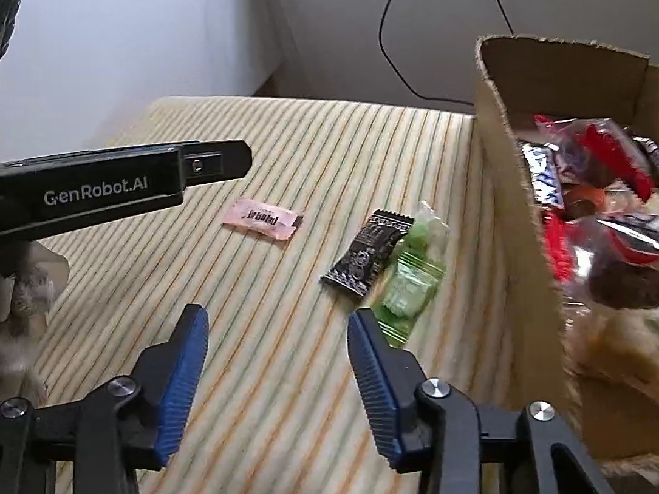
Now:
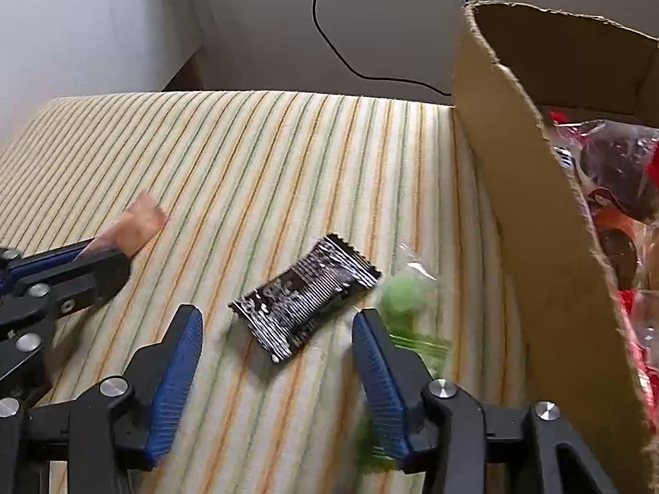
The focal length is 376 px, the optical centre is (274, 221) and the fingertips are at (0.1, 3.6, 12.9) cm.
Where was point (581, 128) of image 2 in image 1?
[559, 126]
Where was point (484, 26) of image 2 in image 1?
[493, 54]
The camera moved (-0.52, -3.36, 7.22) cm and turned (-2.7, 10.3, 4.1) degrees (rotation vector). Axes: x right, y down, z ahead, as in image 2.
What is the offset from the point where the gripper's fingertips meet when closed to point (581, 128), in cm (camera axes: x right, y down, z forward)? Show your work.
In image 1: (559, 126)
Lens distortion: large, but it mostly cancels out here
With the camera's turn undone = (559, 126) rotated by (2.7, -10.3, -4.1) degrees = (460, 102)
Shift in x = 460 - 581 = -121 px
Pixels from centre = 460 - 274 = 186 px
Depth = (focal length * move right - pixels from centre * move ahead) / shift = (376 * (-0.52) - 186 * 7.22) / (-121) = (-195.52 - 1342.92) / (-121) = -1538.44 / (-121) = 12.7 cm
Right of the camera: about 14.3 cm
Down from the camera: about -4.3 cm
From the fingertips = (right, down, depth) - fingertips = (14.3, -4.3, 12.7) - (0.1, 3.6, 12.9) = (14.2, -7.9, -0.2) cm
Is that point where the fingertips would close? no
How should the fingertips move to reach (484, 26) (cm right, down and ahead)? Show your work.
In image 1: (493, 54)
Lens distortion: too large to triangulate
Depth by eye: about 15.3 cm
Right of the camera: about 10.9 cm
Down from the camera: about -10.1 cm
From the fingertips = (right, down, depth) - fingertips = (10.9, -10.1, 15.3) - (0.1, 3.6, 12.9) = (10.8, -13.7, 2.4) cm
Is that point where the fingertips would close? no
